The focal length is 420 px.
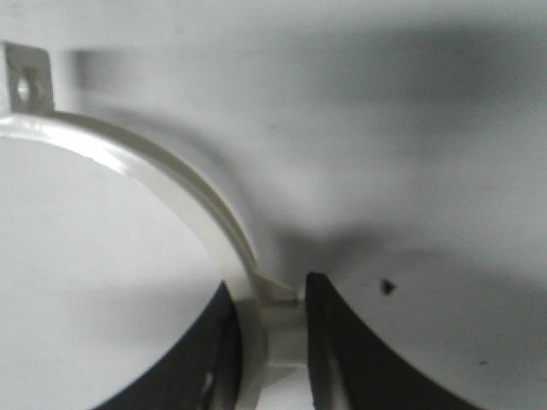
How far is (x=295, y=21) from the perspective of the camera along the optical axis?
121 millimetres

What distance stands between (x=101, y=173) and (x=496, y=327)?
13.8 cm

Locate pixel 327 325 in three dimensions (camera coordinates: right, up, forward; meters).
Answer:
(0.012, -0.027, 0.087)

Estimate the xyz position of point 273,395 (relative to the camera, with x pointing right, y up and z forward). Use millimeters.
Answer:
(1, -70, 148)

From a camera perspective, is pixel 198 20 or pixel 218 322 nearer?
pixel 218 322

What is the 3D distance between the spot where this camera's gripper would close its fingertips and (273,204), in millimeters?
33

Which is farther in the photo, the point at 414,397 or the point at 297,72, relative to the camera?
the point at 297,72

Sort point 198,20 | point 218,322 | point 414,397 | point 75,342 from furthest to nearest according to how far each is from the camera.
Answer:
point 75,342 > point 198,20 > point 218,322 > point 414,397

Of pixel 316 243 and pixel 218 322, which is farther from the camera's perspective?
pixel 316 243

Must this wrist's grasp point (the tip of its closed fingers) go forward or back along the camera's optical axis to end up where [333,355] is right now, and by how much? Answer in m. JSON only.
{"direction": "back", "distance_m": 0.040}

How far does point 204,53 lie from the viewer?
0.402ft

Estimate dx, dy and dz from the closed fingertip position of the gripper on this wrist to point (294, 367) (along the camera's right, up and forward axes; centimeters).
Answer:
(0.4, -1.9, 0.9)

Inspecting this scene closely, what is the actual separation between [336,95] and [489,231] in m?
0.065

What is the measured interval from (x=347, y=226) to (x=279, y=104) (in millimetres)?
44

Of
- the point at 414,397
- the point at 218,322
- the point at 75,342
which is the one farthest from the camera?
the point at 75,342

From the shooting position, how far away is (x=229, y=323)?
89 millimetres

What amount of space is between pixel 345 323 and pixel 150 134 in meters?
0.080

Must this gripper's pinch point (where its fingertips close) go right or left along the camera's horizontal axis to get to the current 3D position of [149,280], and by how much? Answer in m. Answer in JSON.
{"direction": "left", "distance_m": 0.043}

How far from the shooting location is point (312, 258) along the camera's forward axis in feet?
0.445

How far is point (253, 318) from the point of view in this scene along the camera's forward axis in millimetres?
106

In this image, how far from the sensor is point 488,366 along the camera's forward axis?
0.145 m

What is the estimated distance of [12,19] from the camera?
0.401 feet

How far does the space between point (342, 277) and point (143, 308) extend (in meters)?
0.067

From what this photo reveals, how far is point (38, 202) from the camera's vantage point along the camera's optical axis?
135mm

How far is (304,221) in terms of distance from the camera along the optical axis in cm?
13.3

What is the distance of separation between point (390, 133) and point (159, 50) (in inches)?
2.85

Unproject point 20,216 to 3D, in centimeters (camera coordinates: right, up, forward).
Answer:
(-8.0, -0.7, 13.6)
